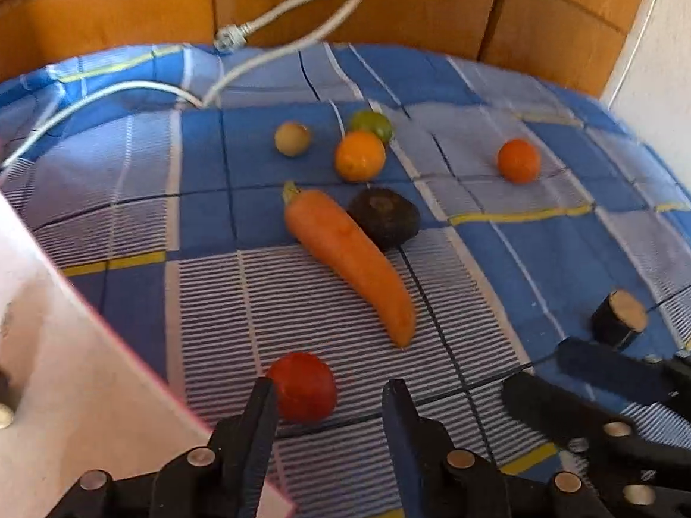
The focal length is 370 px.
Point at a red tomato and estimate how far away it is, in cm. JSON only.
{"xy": [303, 388], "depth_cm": 13.8}
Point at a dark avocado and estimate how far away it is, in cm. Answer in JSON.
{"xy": [384, 218], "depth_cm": 20.3}
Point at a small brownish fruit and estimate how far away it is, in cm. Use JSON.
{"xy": [293, 138], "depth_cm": 24.4}
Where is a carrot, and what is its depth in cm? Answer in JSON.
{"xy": [349, 259], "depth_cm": 18.4}
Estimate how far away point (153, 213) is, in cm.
20.6
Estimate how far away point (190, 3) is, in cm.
29.8
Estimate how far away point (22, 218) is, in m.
0.199
